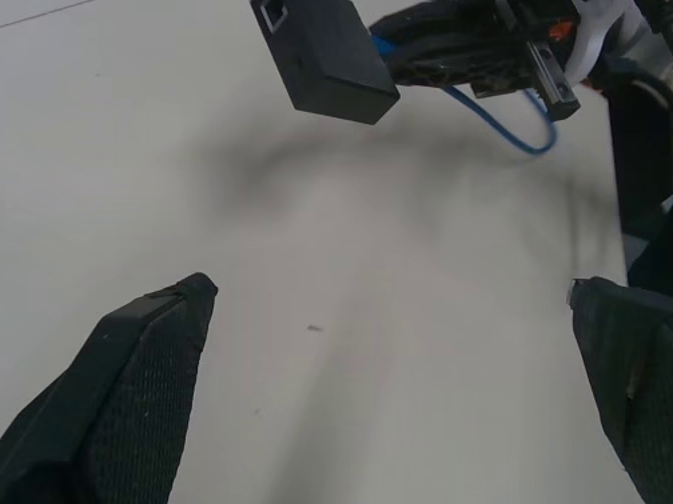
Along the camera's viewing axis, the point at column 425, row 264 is 30cm out.
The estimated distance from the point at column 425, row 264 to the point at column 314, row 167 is 9cm.
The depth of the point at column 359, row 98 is 21cm.
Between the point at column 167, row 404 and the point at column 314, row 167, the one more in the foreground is the point at column 167, row 404.
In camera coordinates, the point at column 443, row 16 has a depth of 24cm.
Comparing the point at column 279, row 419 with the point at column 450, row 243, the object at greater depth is the point at column 450, row 243.
